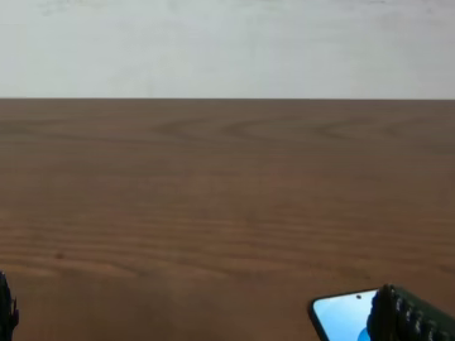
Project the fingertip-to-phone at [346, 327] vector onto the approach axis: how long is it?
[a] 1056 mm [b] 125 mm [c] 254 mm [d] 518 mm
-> b
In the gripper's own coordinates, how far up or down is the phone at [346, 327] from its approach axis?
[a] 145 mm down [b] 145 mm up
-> a
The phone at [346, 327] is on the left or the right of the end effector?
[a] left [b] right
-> b
